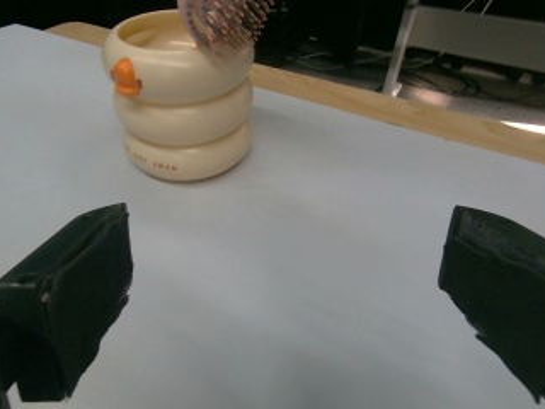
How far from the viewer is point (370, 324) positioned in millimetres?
202

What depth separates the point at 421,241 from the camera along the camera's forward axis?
248 millimetres

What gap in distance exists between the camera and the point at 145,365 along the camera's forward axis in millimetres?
178

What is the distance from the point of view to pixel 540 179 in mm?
301

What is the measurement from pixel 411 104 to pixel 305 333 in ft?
1.06

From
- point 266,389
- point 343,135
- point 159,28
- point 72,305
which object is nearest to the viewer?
point 72,305

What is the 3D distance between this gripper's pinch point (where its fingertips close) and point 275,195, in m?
0.16

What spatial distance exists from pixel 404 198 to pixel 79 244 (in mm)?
248

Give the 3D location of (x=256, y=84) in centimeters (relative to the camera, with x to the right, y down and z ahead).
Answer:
(-2.0, -14.4, 44.4)

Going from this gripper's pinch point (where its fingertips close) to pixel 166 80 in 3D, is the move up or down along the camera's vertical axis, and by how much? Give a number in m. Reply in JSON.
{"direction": "up", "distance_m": 0.080}

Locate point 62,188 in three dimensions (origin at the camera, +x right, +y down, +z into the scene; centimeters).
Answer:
(-15.8, -1.2, 26.7)

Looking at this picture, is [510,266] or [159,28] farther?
[159,28]

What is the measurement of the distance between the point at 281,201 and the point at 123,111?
12.6 centimetres

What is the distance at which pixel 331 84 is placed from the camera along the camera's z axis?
456 mm

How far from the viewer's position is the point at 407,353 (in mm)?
191

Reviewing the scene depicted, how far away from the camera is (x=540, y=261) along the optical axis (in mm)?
70

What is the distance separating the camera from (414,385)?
0.591ft

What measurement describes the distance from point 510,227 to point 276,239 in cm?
16.9

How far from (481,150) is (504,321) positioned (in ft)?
0.96

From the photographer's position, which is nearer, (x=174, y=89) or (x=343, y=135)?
(x=174, y=89)

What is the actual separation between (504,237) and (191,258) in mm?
181

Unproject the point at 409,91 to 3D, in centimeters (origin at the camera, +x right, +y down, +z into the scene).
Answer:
(63.2, -52.5, 175.5)

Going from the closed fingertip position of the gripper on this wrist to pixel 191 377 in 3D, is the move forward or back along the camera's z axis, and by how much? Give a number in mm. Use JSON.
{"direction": "forward", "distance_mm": 63}

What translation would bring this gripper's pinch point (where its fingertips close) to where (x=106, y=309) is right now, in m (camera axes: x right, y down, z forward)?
(-0.037, 0.016, -0.036)

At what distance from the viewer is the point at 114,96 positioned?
0.809 ft

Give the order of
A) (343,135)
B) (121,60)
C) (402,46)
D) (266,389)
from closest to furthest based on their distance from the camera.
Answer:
1. (266,389)
2. (121,60)
3. (343,135)
4. (402,46)

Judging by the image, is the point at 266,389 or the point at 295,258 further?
the point at 295,258
